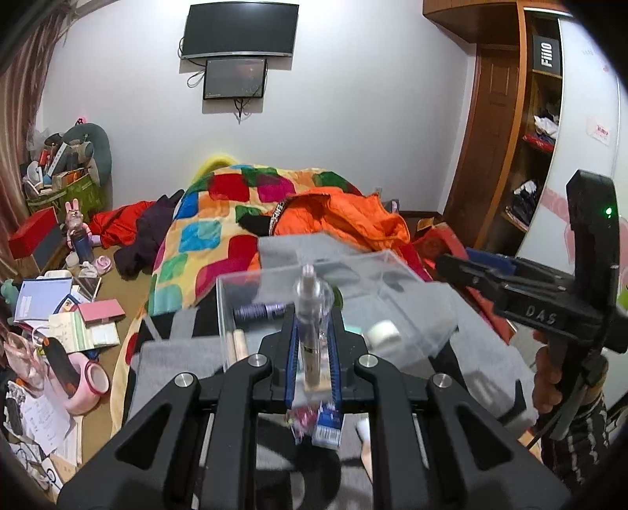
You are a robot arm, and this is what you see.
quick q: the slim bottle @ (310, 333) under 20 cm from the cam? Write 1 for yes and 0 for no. 1
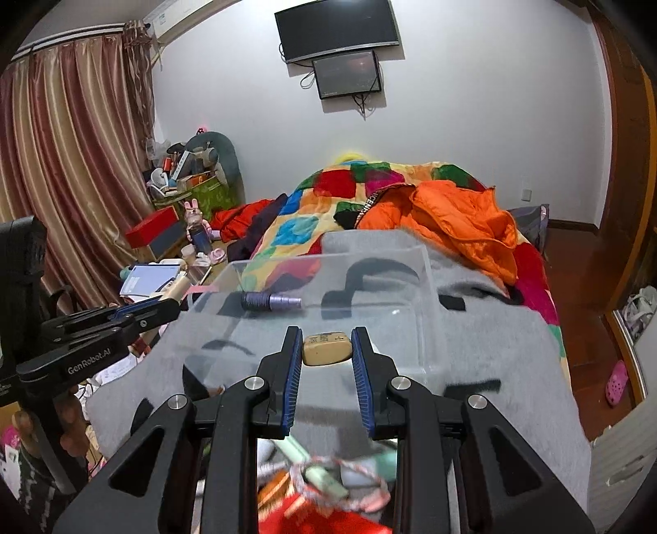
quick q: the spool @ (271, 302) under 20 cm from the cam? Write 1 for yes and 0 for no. 0
